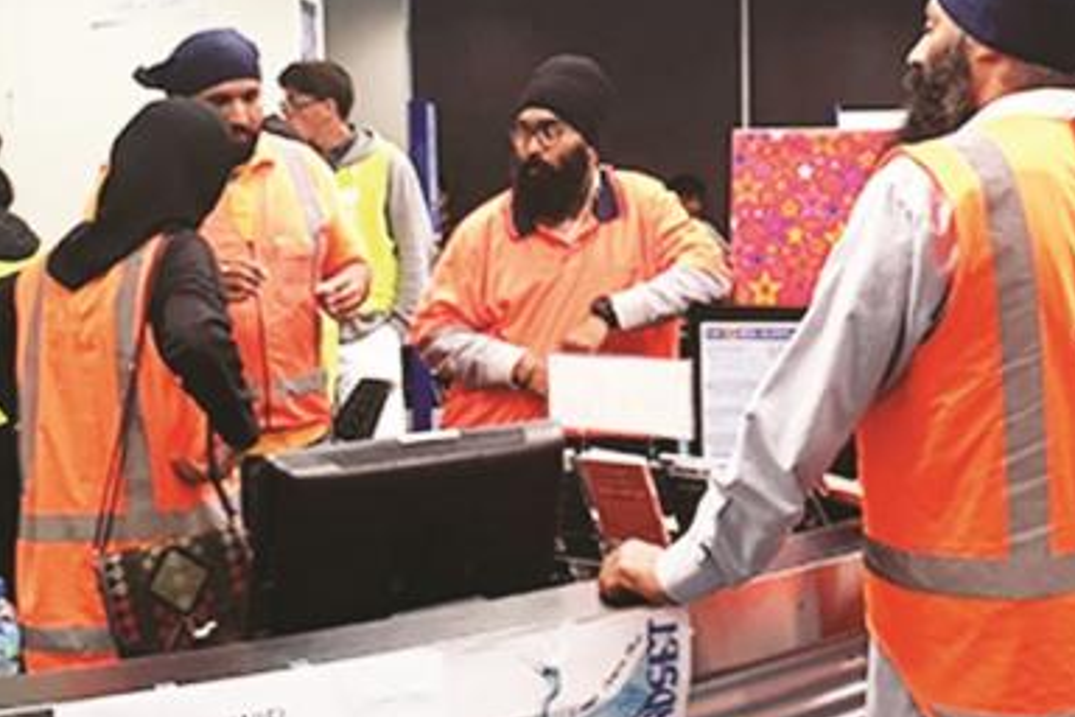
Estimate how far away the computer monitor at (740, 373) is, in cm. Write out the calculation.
Edges: (787, 309), (705, 459)
Physical span ≈ 27.7 cm
Span in pixels = √((787 − 705)² + (459 − 309)²) = 171 px
Focal length ≈ 1970 px
Distance = focal length × physical span ÷ span in pixels = 1970 × 27.7 ÷ 171 = 319.1 cm
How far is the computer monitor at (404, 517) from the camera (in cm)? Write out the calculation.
Edges: (249, 545), (562, 509)
Physical span ≈ 33.6 cm
Span in pixels = √((562 − 249)² + (545 − 509)²) = 315 px
Distance = focal length × physical span ÷ span in pixels = 1970 × 33.6 ÷ 315 = 210.1 cm
